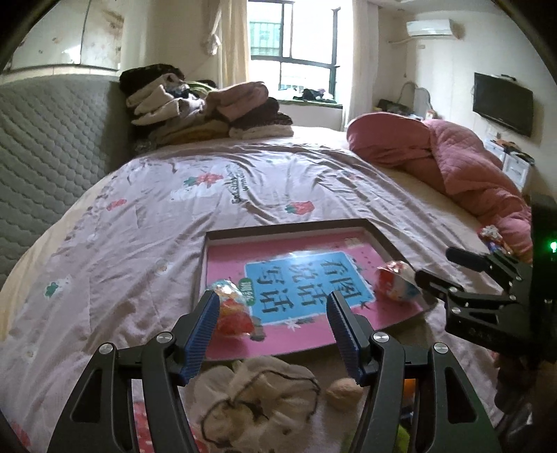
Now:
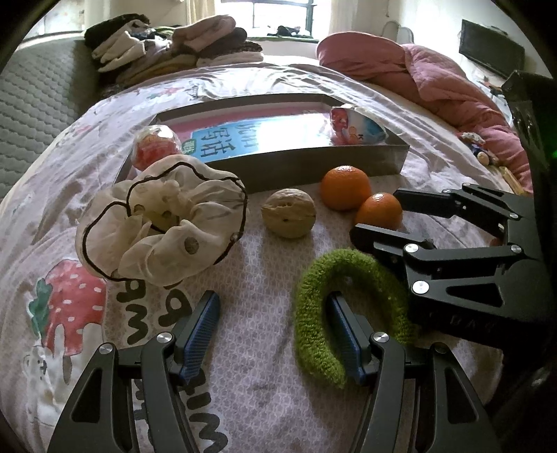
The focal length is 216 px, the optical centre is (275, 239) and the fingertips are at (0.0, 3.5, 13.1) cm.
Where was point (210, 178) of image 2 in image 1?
[293, 378]
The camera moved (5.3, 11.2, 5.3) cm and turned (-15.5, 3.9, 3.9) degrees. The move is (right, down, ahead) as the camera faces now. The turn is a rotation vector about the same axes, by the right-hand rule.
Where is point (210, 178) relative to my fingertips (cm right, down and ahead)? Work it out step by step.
Same point in image 1: (293, 378)
Lens distortion: too large to triangulate
Depth ≈ 13.4 cm
Right of the camera ≈ -4.3 cm
Down from the camera ≈ -4.0 cm
Offset = (right, down, depth) − fingertips = (-4.3, -4.0, 13.4) − (0.0, 3.5, 13.1) = (-4.3, -7.5, 0.3) cm
Would closing now pinch that exact spot? no
